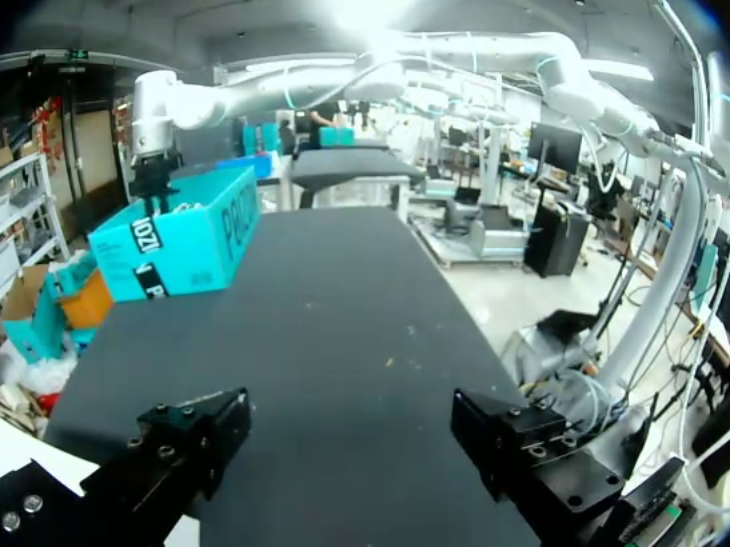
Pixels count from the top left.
Distance of the spot at (232, 128) from the lens? Measure in metres. Tell me briefly. -> Estimated at 1.45m.
the spot at (502, 255) further from lens than the spot at (401, 370)
Yes or no? -> Yes.
Depth to the spot at (342, 254), please. Measure in metres. Tell me briefly. -> The spot at (342, 254) sits about 0.58m away.
Can you tell how far the spot at (314, 391) is from the camera? Measure in metres. Tell me briefly. -> Its depth is about 0.30m.
For this image, is the camera closer to the spot at (362, 172) or not, when compared with the spot at (449, 207)? Yes or no? -> Yes.
What is the direct line distance between the spot at (362, 172) and the spot at (342, 254)? Measure in metres. Tell me briefly. -> About 0.94m apart.
need distance the spot at (449, 207) to the spot at (232, 128)
Measure in metres. Tell me briefly. -> Best guess: 1.87m.
